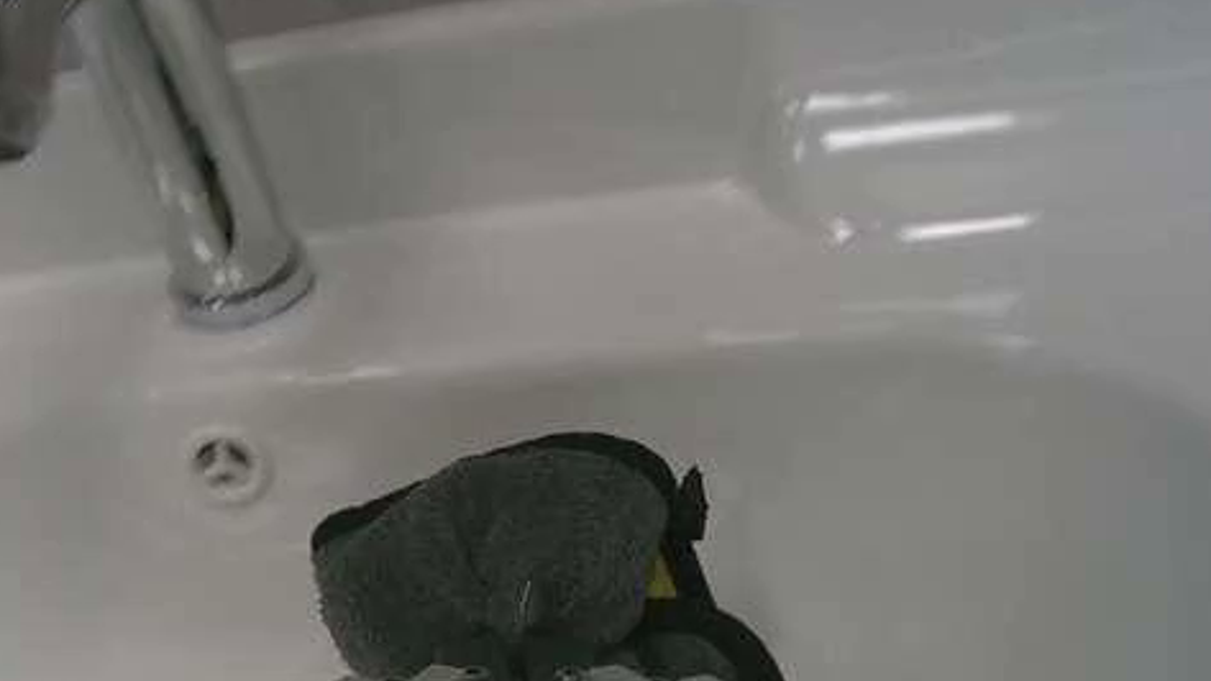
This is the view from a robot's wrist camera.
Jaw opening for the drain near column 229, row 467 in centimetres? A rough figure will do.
3

